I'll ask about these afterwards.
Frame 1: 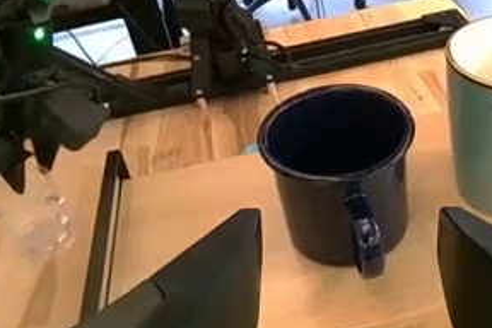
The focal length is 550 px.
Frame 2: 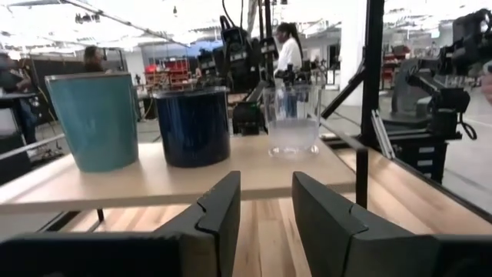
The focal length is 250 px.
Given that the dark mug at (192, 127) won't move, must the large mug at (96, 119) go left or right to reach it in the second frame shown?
Right.

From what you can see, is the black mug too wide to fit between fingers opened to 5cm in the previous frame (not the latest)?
Yes.

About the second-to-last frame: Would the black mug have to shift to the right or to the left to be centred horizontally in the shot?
Left.

